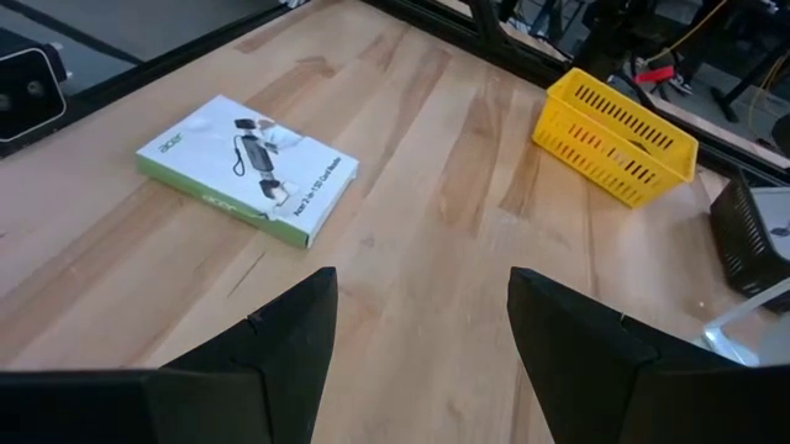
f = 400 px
After mirroring the image top-to-bottom, is the box at <231, 158> on the left or right side?

left

Suppose a robot drags the yellow basket at <621, 146> a little to the right. Relative to the image, is that toward the centre or away from the centre?

away from the centre

